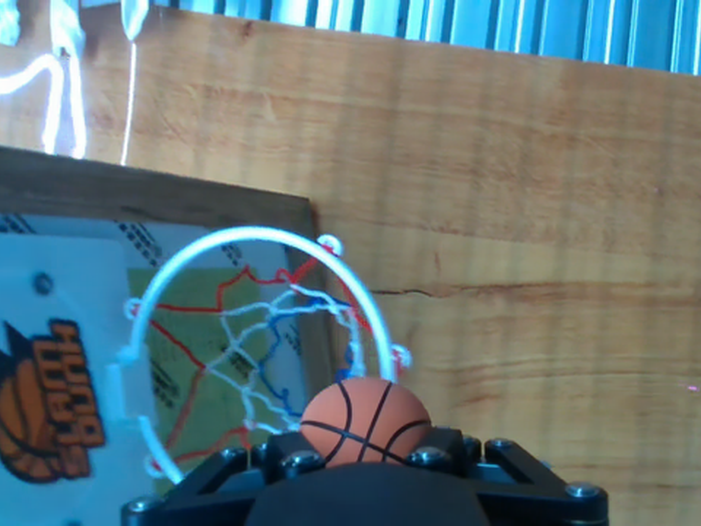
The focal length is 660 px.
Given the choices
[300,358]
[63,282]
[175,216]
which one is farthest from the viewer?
[300,358]

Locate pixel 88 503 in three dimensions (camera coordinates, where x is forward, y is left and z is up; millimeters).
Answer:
(290, 112, -103)

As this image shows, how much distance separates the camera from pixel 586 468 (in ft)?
1.814

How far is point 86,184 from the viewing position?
1.080 ft

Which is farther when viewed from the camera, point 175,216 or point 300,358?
point 300,358

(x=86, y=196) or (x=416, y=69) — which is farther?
(x=416, y=69)

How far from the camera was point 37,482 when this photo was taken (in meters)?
0.270

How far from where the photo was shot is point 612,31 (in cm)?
58.1

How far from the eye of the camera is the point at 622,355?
0.559 meters

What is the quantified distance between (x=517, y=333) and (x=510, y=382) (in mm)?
41

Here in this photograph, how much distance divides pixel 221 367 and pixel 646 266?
0.380m

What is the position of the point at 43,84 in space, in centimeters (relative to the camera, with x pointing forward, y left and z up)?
(56.4, 25.7, 15.0)

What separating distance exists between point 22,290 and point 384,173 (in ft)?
1.112

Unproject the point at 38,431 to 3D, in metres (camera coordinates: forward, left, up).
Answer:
(0.276, 0.127, -0.069)

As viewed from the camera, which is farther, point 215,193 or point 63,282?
point 215,193

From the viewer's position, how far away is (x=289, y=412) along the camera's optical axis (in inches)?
17.51

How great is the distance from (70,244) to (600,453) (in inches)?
17.77

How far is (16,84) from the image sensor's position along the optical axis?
56.3 cm

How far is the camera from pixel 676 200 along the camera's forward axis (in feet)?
1.865

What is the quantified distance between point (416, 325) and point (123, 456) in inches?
11.67

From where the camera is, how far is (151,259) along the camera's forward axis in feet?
1.176

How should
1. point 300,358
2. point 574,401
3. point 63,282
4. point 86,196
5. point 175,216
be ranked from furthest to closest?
point 574,401 > point 300,358 > point 175,216 > point 86,196 > point 63,282

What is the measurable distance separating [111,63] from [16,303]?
1.140 feet
